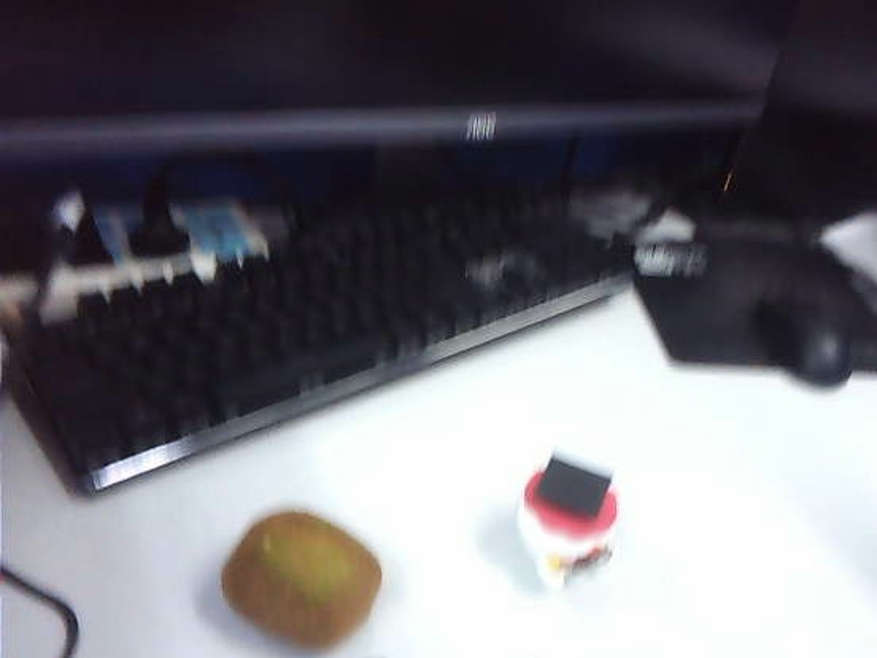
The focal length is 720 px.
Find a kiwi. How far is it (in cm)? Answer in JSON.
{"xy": [299, 577], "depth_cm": 31.8}
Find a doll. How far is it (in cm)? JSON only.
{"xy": [571, 515], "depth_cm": 36.8}
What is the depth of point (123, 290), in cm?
45.9
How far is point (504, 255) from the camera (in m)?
0.590
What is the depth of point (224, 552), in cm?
37.6
